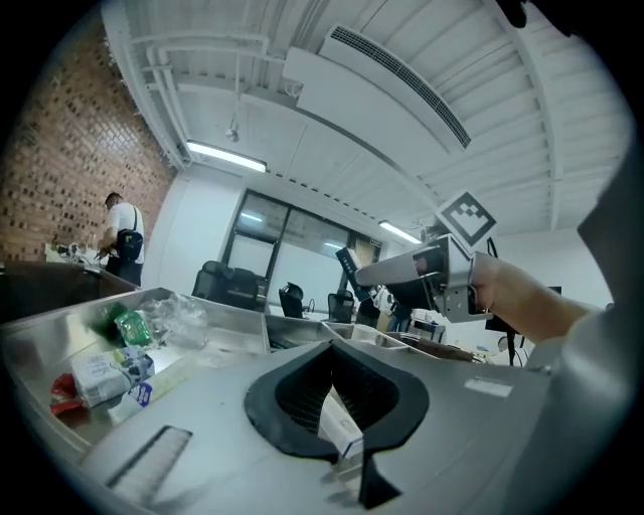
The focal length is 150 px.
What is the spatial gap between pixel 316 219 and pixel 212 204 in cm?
202.5

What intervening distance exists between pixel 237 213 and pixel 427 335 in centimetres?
432.4

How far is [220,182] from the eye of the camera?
2239 millimetres

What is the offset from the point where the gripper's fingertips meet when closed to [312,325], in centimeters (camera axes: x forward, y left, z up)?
(37.6, 4.7, -17.7)

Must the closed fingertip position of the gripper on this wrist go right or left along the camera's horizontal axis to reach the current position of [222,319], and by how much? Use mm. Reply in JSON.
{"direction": "left", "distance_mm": 301}

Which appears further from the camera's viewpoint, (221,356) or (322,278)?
(322,278)

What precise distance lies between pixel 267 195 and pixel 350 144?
2034 millimetres

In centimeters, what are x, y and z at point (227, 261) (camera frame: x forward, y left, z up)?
(255.0, 178.9, -6.6)

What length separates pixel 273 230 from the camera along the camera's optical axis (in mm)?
2878

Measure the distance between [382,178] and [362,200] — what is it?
29.49 inches

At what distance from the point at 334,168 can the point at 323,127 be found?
0.811 meters

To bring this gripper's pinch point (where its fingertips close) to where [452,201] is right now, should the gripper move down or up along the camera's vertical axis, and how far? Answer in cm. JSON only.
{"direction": "up", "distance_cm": 11.9}

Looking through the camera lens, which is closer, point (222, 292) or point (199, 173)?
point (222, 292)

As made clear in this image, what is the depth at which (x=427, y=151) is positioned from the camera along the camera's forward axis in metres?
1.101

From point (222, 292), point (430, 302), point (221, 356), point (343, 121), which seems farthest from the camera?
point (222, 292)

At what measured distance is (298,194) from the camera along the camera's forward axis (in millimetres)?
2703

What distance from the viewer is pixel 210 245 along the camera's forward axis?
2158 millimetres

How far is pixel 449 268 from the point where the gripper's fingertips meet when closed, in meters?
0.133

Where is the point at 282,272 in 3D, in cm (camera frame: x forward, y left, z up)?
(289.9, 81.8, -28.7)

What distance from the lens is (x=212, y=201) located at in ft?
7.159

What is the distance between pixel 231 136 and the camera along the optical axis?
1.287 metres

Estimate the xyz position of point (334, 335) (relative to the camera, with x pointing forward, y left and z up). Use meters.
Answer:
(0.422, -0.031, -0.233)

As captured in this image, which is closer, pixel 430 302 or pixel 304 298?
pixel 430 302

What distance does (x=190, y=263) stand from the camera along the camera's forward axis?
6.581 feet

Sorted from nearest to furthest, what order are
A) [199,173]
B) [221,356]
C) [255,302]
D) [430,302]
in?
[430,302] < [221,356] < [255,302] < [199,173]

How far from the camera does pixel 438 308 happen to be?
161 millimetres

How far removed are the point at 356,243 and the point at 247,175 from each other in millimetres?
2735
